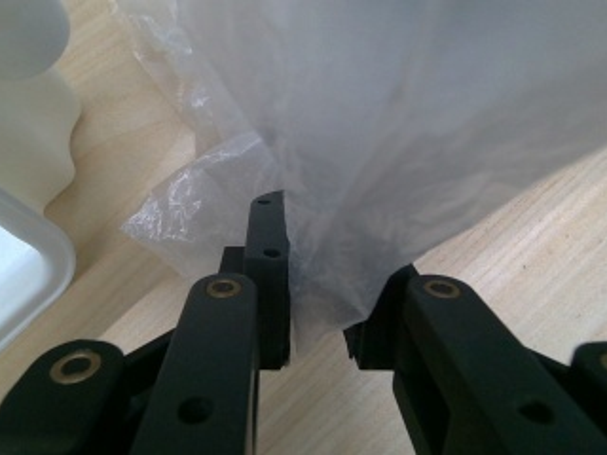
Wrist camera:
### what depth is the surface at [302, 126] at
around 112 millimeters

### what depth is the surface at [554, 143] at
around 116 millimeters

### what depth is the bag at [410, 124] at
around 112 millimeters

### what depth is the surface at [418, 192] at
around 104 millimeters

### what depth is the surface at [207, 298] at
around 70 millimeters

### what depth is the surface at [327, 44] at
around 118 millimeters

